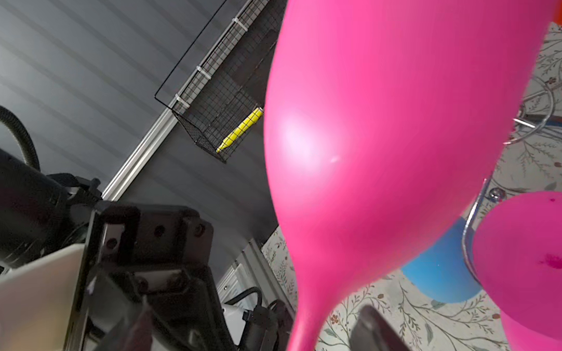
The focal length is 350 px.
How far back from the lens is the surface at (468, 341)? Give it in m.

0.515 m

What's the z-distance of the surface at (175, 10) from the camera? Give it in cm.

66.8 cm

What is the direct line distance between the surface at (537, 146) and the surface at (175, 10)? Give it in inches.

26.5 in

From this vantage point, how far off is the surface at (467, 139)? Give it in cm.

9.1 cm

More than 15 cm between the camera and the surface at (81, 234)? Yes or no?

yes

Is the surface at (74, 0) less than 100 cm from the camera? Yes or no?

yes

